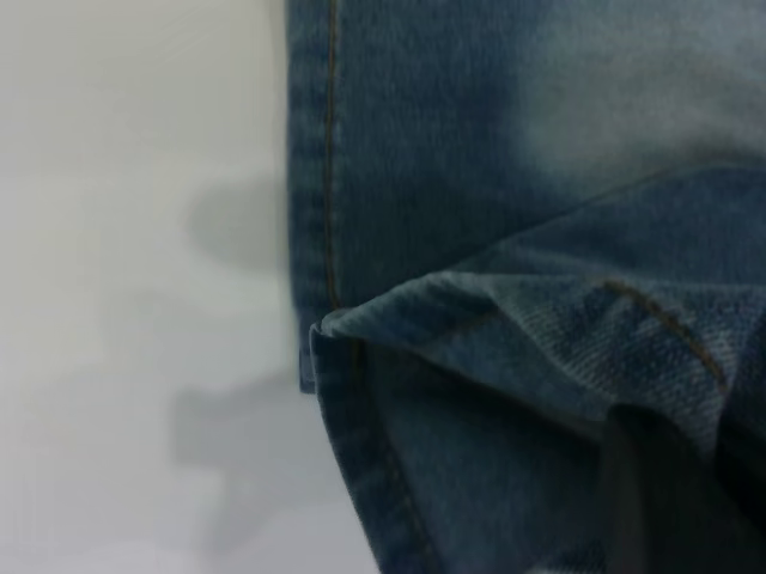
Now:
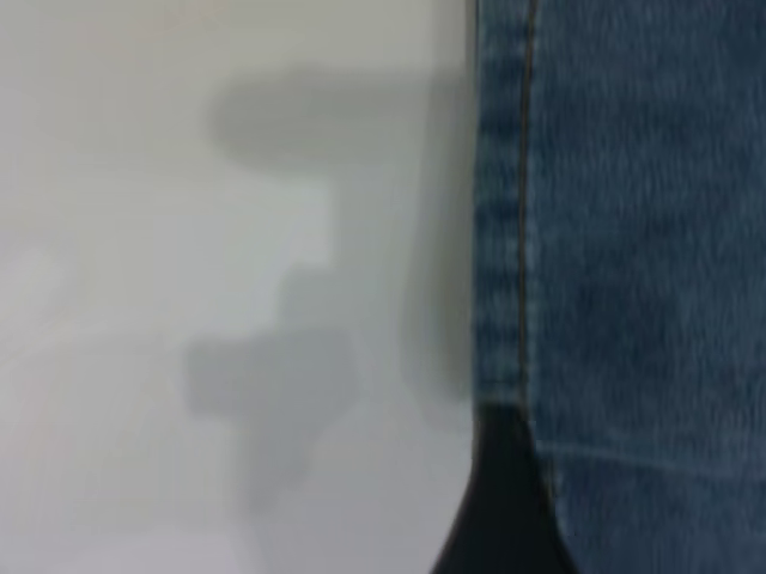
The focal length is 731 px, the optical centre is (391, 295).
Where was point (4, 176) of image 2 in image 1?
out of view
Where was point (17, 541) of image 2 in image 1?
out of view
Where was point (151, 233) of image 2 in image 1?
out of view
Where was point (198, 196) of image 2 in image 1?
out of view
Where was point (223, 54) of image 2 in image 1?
out of view
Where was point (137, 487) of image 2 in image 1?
out of view
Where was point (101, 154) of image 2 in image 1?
out of view
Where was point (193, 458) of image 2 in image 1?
out of view
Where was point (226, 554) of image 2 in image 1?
[19, 272]
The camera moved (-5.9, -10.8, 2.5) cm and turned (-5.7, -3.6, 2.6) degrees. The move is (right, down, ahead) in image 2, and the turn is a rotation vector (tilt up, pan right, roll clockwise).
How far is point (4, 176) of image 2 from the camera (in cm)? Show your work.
Match in image 1: out of view, so can't triangulate
Depth ≈ 21.6 cm
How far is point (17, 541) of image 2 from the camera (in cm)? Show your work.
Match in image 1: out of view, so can't triangulate
Depth ≈ 22.5 cm
